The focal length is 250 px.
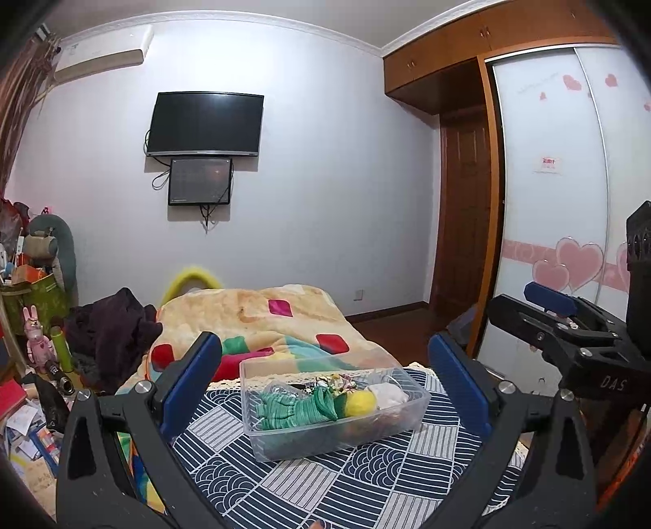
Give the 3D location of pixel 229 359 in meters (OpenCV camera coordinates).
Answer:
(-0.230, 0.228, 0.534)

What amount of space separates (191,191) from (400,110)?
1.89 m

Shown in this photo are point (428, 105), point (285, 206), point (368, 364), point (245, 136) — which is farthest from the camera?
point (428, 105)

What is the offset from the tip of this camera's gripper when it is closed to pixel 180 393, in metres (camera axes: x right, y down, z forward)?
(-0.051, 0.011, -0.062)

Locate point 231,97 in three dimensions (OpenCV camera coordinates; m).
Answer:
(-0.598, -1.049, 1.247)

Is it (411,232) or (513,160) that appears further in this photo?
(411,232)

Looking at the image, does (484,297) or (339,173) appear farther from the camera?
(339,173)

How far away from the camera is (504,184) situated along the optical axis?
1.08 metres

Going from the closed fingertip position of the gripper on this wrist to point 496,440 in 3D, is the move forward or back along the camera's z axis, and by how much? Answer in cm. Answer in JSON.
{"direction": "back", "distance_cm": 8.6}

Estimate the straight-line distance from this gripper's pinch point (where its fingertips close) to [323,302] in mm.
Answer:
881

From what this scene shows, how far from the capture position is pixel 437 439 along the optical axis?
11.15 inches

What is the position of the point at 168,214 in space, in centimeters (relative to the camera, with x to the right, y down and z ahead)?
(-96.7, -30.2, 129.7)

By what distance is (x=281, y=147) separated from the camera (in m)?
1.54

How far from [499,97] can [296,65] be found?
142.4 cm

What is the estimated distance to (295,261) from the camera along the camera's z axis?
175.7 cm

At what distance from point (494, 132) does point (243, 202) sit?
158.9 centimetres

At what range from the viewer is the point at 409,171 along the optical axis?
207.3 centimetres

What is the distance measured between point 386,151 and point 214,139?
4.477ft

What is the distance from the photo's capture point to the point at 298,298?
97.2 centimetres

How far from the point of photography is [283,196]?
1620 millimetres

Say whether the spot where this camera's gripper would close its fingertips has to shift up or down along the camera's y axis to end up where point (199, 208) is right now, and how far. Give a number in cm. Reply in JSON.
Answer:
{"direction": "up", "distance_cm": 37.7}

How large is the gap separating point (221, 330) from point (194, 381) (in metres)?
0.70

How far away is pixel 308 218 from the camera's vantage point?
1.74 metres

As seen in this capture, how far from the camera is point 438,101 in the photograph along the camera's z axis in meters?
1.75

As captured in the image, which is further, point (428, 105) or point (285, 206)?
point (428, 105)

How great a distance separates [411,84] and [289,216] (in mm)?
1454

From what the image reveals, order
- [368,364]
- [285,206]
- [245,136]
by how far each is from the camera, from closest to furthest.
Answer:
[368,364], [245,136], [285,206]
